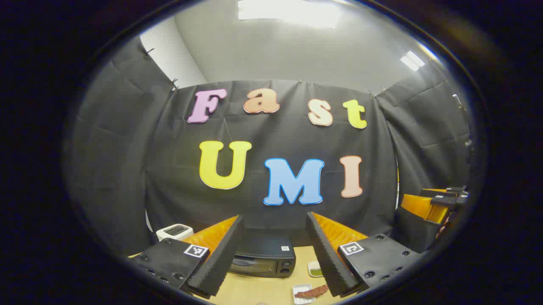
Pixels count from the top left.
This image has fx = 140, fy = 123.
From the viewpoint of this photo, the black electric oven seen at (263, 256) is 37.5 centimetres away.
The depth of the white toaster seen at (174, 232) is 46.7 centimetres.
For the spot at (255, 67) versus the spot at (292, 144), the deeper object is the spot at (255, 67).
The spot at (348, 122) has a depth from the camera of 87.2 centimetres.
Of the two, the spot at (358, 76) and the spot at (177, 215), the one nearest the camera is the spot at (177, 215).
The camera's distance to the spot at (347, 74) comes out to 176.9 centimetres.
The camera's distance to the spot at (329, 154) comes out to 83.1 centimetres.
